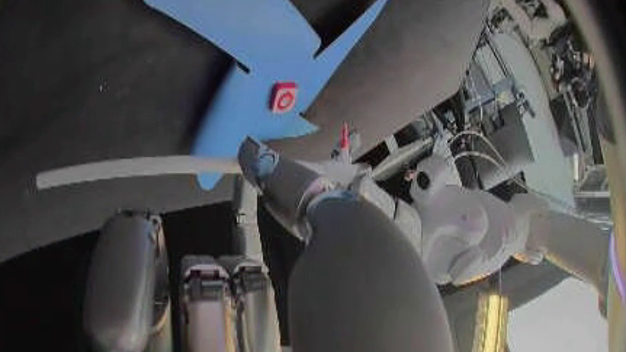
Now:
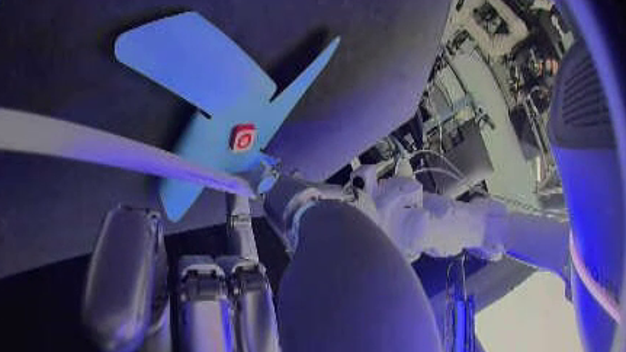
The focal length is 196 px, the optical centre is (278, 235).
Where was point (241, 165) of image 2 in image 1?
[279, 129]
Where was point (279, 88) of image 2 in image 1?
[323, 43]
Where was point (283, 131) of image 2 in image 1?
[325, 96]
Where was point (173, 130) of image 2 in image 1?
[208, 84]
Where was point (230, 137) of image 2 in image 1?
[269, 96]
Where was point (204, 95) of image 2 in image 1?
[242, 45]
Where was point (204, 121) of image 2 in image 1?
[241, 76]
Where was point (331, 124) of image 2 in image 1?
[374, 92]
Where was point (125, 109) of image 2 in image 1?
[154, 64]
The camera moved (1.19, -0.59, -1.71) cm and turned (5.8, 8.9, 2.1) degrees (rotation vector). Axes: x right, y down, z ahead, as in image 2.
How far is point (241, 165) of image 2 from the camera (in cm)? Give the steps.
Same point in image 1: (279, 129)
Lens distortion: too large to triangulate
Estimated depth ~ 24.5 cm
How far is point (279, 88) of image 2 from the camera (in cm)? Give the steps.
Same point in image 1: (323, 43)
Lens distortion: too large to triangulate
Estimated depth ~ 20.4 cm
